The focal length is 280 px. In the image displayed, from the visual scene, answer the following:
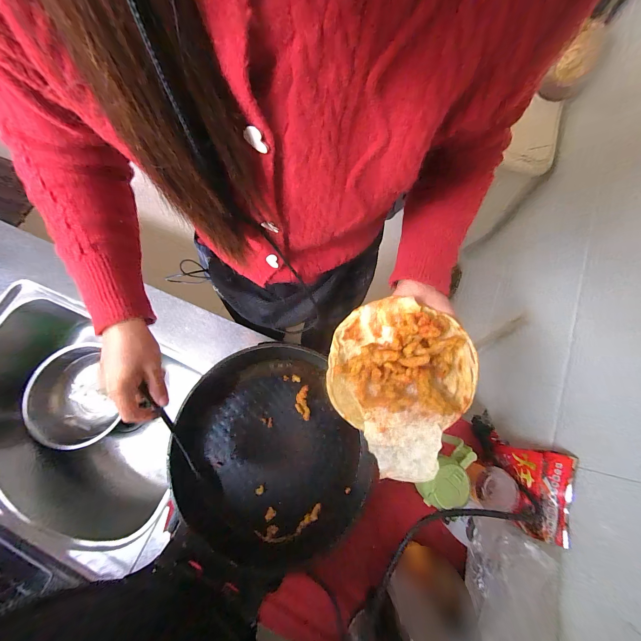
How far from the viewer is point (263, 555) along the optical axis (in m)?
0.41

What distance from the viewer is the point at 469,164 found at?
0.34 meters

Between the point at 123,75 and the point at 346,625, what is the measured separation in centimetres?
68.5

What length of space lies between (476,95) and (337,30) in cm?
10.6

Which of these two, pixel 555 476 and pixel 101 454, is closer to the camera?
pixel 555 476

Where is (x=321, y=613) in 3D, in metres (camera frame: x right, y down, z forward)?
(0.002, 0.490, 0.468)

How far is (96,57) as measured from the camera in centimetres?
14.6

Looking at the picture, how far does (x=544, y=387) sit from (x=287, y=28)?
60.1cm

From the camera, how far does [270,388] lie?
1.665ft

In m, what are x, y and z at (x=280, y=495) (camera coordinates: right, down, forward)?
(-0.064, 0.283, 0.453)

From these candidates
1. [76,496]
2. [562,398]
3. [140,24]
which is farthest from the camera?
[76,496]

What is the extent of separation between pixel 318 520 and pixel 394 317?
1.116ft

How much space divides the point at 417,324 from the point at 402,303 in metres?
0.03

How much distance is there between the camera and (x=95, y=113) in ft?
0.68

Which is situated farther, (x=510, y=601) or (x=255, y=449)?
(x=255, y=449)

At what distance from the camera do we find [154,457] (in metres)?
0.71

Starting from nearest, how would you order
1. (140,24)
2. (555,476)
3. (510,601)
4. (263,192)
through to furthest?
(140,24)
(263,192)
(510,601)
(555,476)

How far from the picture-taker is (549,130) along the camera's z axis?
0.77 metres

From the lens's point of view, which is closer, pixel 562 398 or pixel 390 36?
pixel 390 36

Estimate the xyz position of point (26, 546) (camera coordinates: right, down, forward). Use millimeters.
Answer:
(-482, 371, 460)

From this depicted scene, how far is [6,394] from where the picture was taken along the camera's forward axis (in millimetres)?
641

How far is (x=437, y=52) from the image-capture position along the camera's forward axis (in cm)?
16.2

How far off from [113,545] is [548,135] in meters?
1.36
